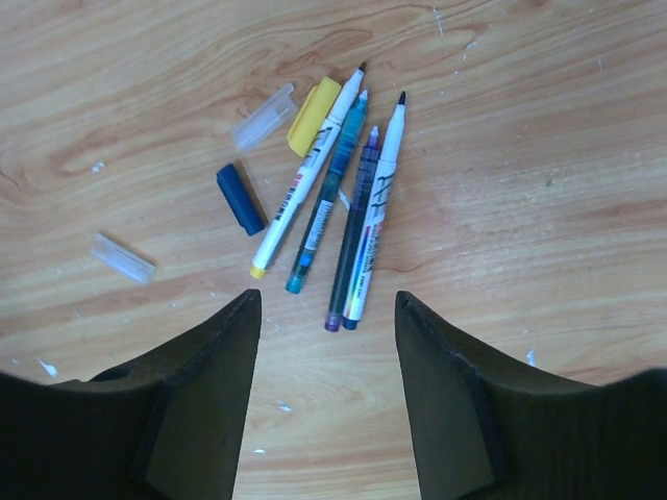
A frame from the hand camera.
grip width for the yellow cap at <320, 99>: 1.4 cm.
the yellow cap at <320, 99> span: 4.1 cm.
